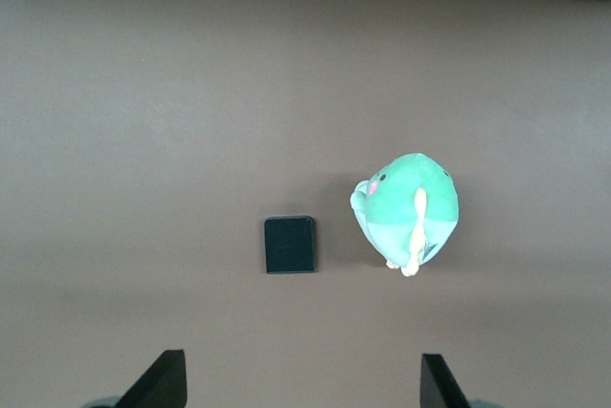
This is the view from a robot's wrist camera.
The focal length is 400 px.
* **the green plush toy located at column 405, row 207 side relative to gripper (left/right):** Right.
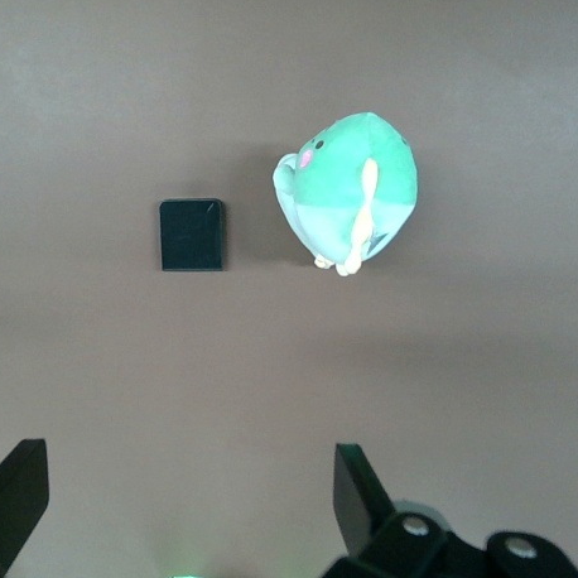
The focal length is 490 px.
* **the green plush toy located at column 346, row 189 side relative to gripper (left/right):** Right.
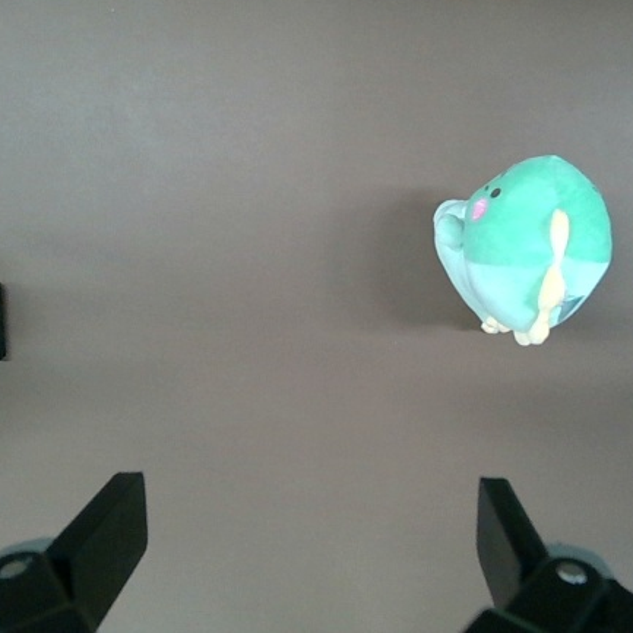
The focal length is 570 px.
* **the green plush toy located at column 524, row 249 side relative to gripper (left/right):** Right.
